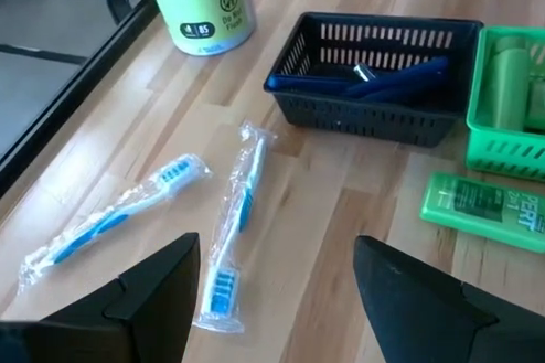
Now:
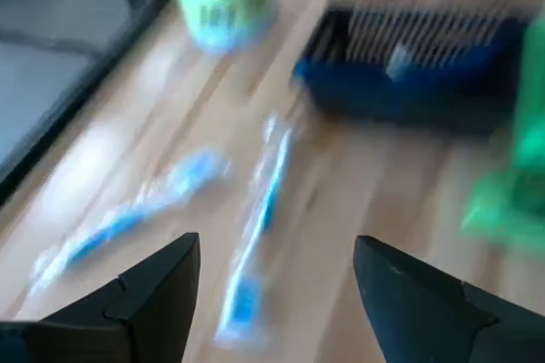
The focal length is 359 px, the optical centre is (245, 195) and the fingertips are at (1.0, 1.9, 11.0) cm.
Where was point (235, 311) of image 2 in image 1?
[213, 300]
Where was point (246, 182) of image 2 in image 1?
[225, 183]
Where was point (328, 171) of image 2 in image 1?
[299, 172]
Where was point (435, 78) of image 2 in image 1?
[396, 88]
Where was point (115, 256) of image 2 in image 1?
[100, 254]
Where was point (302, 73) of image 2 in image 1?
[272, 87]
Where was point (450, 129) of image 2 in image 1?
[407, 135]
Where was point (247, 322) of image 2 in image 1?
[225, 311]
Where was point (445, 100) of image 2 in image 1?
[405, 107]
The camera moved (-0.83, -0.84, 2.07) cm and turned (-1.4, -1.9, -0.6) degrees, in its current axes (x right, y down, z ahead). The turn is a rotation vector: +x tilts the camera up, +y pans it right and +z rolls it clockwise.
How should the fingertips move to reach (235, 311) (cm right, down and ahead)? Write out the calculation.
Same point in image 1: (213, 300)
Lens distortion: small
Without the rotation = (213, 300) rotated by (1.4, 1.9, 0.6) degrees = (224, 290)
Shift in y = 290 - 311 = -21 px
Pixels from centre = 290 - 195 = 95 px
Depth = (focal length * move down - pixels from centre * move ahead) / shift = (359 * (-0.84) - 95 * 2.07) / (-21) = (-301.56 - 196.65) / (-21) = -498.21 / (-21) = 23.7 cm
Right of the camera = (x - centre x) * depth / focal length = (235 - 245) * 23.7 / 359 = -0.7 cm
Down from the camera = (y - centre y) * depth / focal length = (311 - 195) * 23.7 / 359 = 7.7 cm
From the fingertips = (right, down, depth) - fingertips = (-0.7, 7.7, 23.7) - (1.0, 1.9, 11.0) = (-1.7, 5.8, 12.7) cm
Would the fingertips close on that exact spot? no
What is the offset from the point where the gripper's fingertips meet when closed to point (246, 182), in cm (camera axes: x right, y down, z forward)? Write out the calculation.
Same point in image 1: (225, 183)
Lens distortion: small
Without the rotation = (225, 183) rotated by (1.4, 1.9, 0.6) degrees = (237, 174)
Shift in x = 237 - 246 = -9 px, too small to triangulate
Depth: about 30.9 cm
Right of the camera = (x - centre x) * depth / focal length = (246 - 245) * 30.9 / 359 = 0.1 cm
Down from the camera = (y - centre y) * depth / focal length = (182 - 195) * 30.9 / 359 = -1.1 cm
From the fingertips = (right, down, depth) - fingertips = (0.1, -1.1, 30.9) - (1.0, 1.9, 11.0) = (-0.9, -3.0, 19.9) cm
Would the fingertips close on that exact spot? no
